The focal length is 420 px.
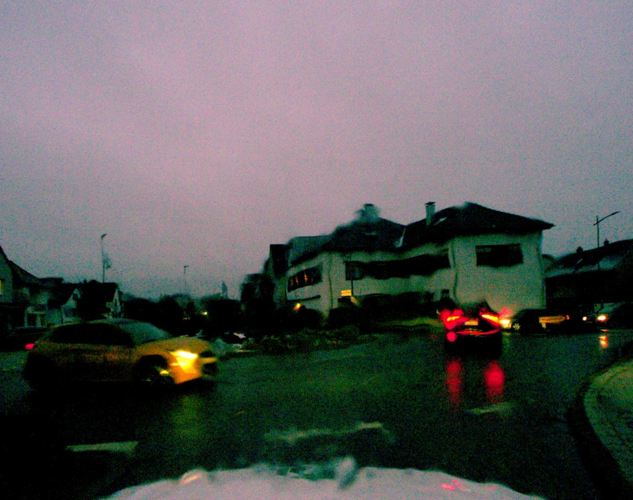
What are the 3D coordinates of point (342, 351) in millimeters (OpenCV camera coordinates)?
(832, 3255, 13516)

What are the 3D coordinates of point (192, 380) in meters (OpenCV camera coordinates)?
(-2.65, 2.74, 8.70)

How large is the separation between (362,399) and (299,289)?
4048 cm

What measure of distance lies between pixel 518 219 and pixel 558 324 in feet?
47.6

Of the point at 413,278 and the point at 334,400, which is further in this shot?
the point at 413,278

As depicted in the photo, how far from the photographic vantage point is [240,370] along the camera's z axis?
1020 centimetres

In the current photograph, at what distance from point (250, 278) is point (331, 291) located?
28.2 metres

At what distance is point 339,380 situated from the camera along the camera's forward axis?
27.7 ft

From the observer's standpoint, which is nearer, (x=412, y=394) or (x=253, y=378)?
(x=412, y=394)

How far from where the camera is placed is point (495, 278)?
33486 mm

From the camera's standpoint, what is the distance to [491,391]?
23.1 feet

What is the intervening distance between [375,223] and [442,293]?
13.9 meters

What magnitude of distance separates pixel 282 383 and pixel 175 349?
227 cm

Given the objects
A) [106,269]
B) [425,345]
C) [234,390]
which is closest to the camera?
[234,390]

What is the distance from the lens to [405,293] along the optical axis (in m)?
37.5

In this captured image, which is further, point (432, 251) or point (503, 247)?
point (432, 251)

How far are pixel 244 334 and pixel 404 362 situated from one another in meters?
8.02

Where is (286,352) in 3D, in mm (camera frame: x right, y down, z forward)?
(-978, 3266, 13349)

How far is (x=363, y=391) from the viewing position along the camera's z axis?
732cm

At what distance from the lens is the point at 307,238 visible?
4885cm

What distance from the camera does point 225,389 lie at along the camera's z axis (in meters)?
7.82

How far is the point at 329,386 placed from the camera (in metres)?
7.85

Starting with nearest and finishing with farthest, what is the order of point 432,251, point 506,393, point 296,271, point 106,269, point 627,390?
point 627,390
point 506,393
point 106,269
point 432,251
point 296,271
